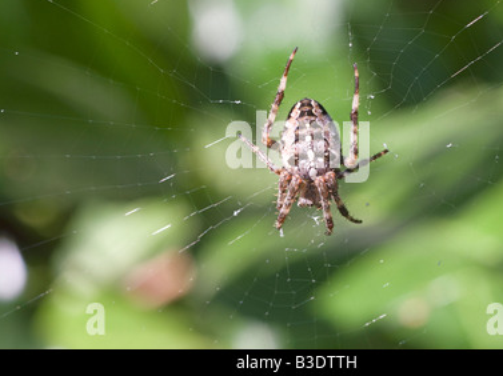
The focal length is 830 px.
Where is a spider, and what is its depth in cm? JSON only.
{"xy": [310, 155], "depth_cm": 12.3}
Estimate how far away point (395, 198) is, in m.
0.096
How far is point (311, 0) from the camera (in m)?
0.098
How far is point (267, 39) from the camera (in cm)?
10.0
